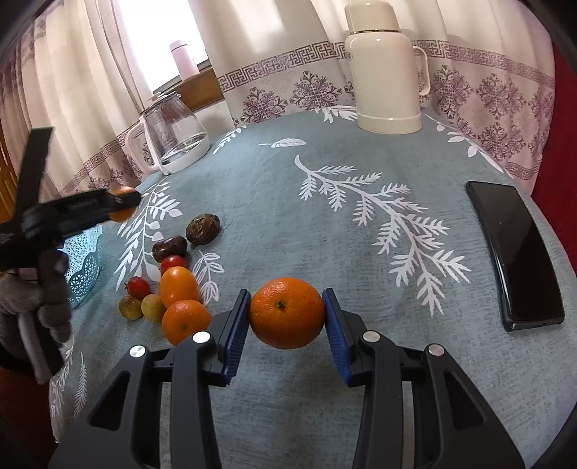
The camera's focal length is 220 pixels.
Q: Distance of the spot at pixel column 390, row 66 from the lens? No need to be exact. Reply in plain English.
A: Looking through the camera, the spot at pixel column 390, row 66 is about 24cm away.
Q: What is the distance between the camera and the spot at pixel column 312, row 282? No need to be exact. Reply in plain English.
A: The z-distance from the camera to the spot at pixel column 312, row 282 is 16cm.
Q: For this image, determine the depth of the spot at pixel column 337, row 108. No need to be exact. Reply in plain English.
A: Looking through the camera, the spot at pixel column 337, row 108 is about 45cm away.
Q: Find the difference in distance from the camera, the spot at pixel column 108, row 250 versus the spot at pixel column 317, row 210. No need to be exact. Reply in plain English.
A: From the camera, the spot at pixel column 108, row 250 is more distant than the spot at pixel column 317, row 210 by 9cm.
Q: Is it the spot at pixel column 415, row 282 or the spot at pixel column 379, row 201 that's farther from the camera? Reply in plain English.
A: As for the spot at pixel column 415, row 282 and the spot at pixel column 379, row 201, the farther away is the spot at pixel column 379, row 201.
Q: Next, the distance between the spot at pixel column 317, row 210 and the spot at pixel column 390, row 66. No need to be exact. Reply in plain English.
A: The real-world distance between the spot at pixel column 317, row 210 and the spot at pixel column 390, row 66 is approximately 27cm.
Q: In three-dimensional space, how far apart are the spot at pixel column 312, row 282 and the spot at pixel column 379, row 201? No need to be exact. Reply in plain English.
A: Taking depth into account, the spot at pixel column 312, row 282 and the spot at pixel column 379, row 201 are 11cm apart.
